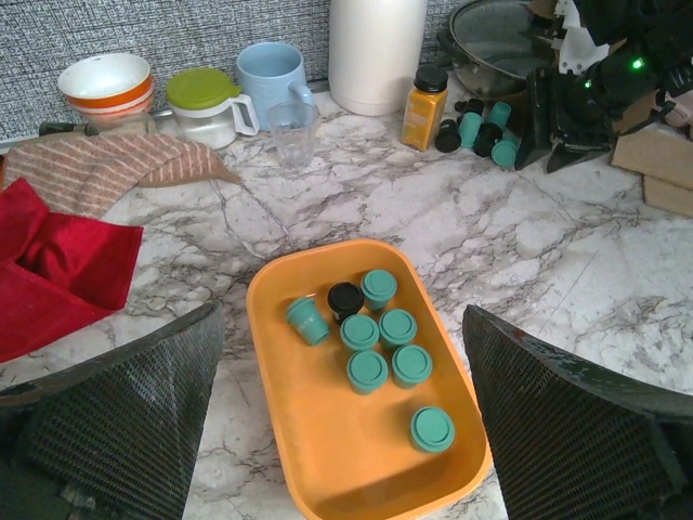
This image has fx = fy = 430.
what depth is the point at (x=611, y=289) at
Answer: 48.7 cm
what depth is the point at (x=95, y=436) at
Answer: 7.7 cm
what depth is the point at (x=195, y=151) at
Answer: 54.7 cm
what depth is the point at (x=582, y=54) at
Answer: 47.7 cm
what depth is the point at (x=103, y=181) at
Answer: 49.8 cm
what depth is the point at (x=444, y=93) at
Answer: 55.0 cm
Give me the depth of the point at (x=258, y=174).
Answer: 57.0 cm
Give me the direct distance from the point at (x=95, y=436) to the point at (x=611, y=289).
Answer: 54.1 cm
